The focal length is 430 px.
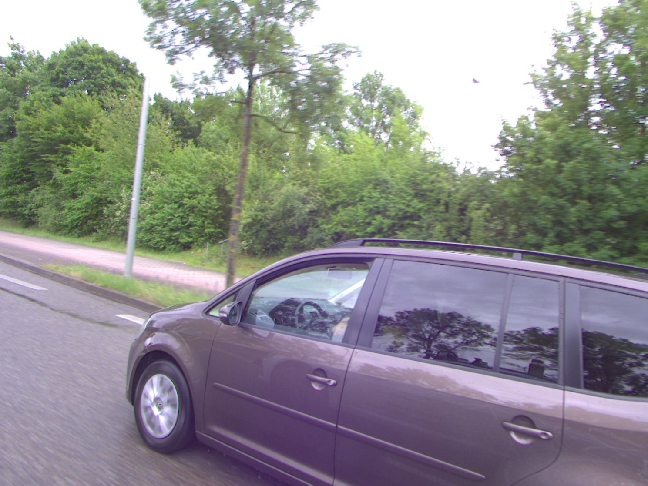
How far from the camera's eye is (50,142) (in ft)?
103

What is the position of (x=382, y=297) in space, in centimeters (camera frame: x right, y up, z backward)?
(54, -47, -386)

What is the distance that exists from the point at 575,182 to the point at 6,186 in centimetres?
3787

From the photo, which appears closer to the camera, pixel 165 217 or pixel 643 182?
pixel 643 182

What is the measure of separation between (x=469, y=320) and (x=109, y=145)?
29531 millimetres

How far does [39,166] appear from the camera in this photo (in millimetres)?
31969

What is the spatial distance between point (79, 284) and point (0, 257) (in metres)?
6.06

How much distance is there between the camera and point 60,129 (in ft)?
102

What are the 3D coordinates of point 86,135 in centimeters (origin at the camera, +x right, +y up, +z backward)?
(-1391, 607, -2694)

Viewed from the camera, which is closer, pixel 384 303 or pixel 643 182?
pixel 384 303

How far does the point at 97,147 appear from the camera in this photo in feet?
107

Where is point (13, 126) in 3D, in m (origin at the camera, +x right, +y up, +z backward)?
(-25.64, 9.29, -38.47)

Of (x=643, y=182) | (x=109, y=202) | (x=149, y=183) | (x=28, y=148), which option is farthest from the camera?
(x=28, y=148)

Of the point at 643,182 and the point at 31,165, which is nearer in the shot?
the point at 643,182

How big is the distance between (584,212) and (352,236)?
806 centimetres

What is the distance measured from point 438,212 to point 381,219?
2128 mm

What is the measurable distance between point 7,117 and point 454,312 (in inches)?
1775

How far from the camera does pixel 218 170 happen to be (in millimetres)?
22605

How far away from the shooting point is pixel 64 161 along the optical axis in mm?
31271

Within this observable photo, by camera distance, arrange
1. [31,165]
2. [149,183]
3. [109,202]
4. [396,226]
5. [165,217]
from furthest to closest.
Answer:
[31,165], [109,202], [149,183], [165,217], [396,226]

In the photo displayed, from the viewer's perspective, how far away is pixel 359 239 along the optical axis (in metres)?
15.4

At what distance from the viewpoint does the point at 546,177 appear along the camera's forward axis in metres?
10.9

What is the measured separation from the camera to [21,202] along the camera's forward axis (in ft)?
109
